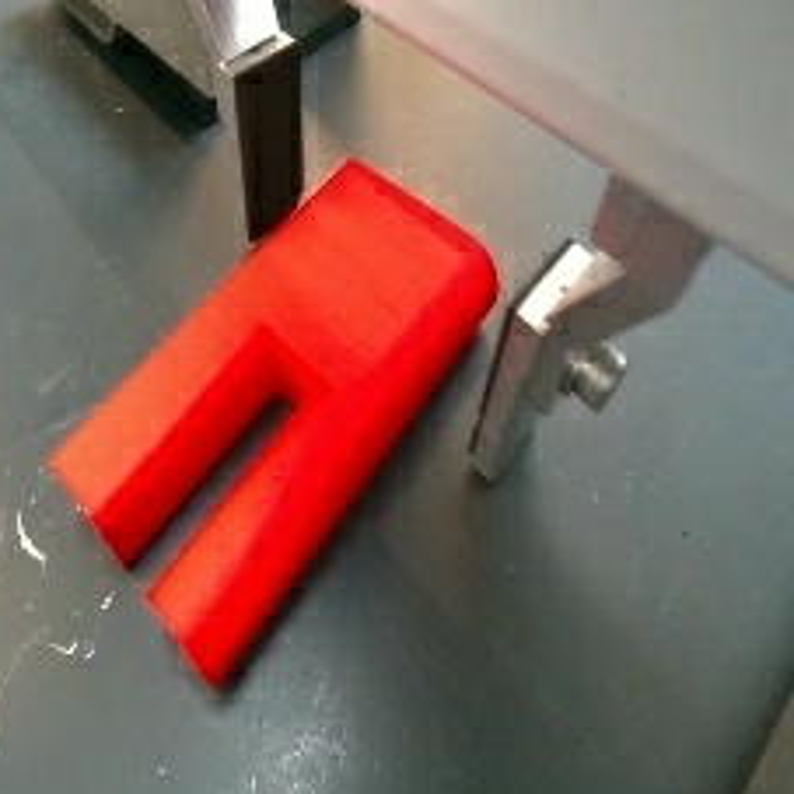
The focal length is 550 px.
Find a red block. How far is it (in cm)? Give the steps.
Location: (355, 309)
Opposite edges: (171, 336), (366, 478)
Apparent span = √((366 - 171)² + (478 - 336)²) = 241 px
Real span ≈ 5.3 cm
Depth = focal length × real span / apparent span = 550 × 5.3 / 241 = 12.1 cm
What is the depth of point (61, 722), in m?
0.11
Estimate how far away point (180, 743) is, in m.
0.11
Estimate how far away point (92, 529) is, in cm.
13.2
